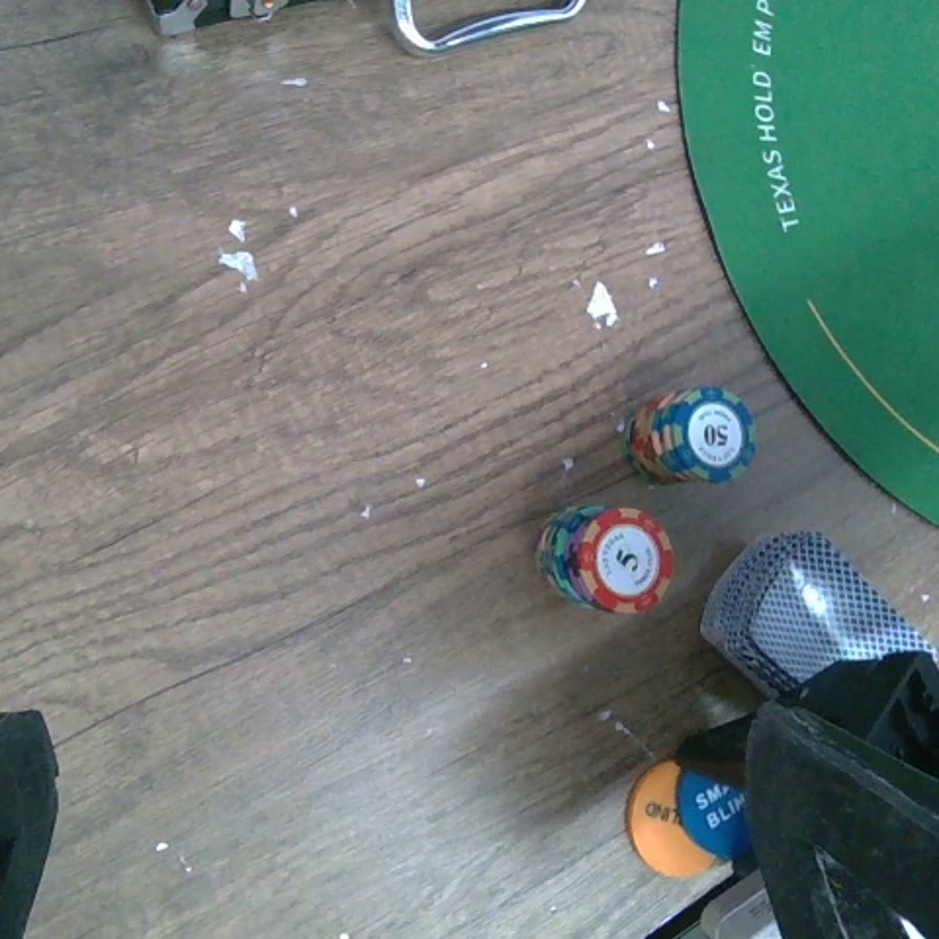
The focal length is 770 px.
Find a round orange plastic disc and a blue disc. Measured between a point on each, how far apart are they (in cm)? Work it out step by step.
Round orange plastic disc: at (664, 846), depth ≈ 32.6 cm
Blue disc: at (711, 806), depth ≈ 32.8 cm
Offset across the image ≈ 2.6 cm
Depth offset = 32.8 − 32.6 = 0.2 cm
Distance = √(offset across the image² + depth offset²) = √(2.6² + 0.2²) = 2.6 cm
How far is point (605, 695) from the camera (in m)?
0.33
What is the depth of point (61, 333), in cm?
29.2
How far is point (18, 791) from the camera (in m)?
0.09
